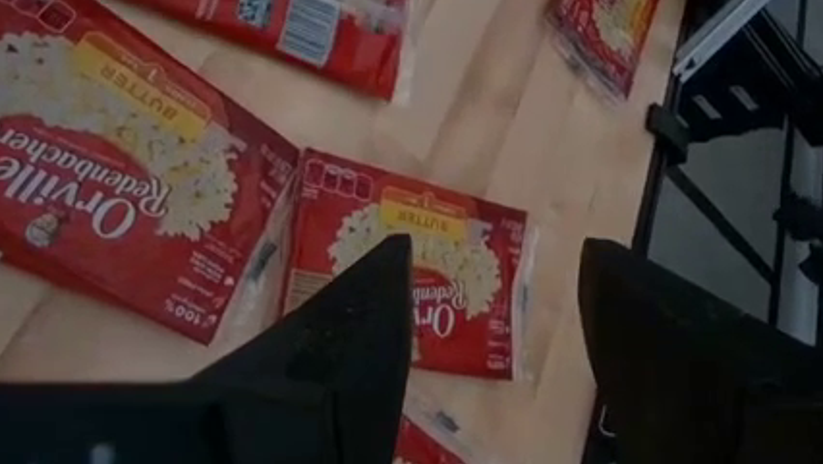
Which side would I find the popcorn bag at (x=26, y=120) on relative to my fingers, left or right? Tell me briefly.
My answer: left.
What's the camera's distance to the popcorn bag at (x=26, y=120)? Tell me briefly.
Somewhere near 24.1 centimetres.
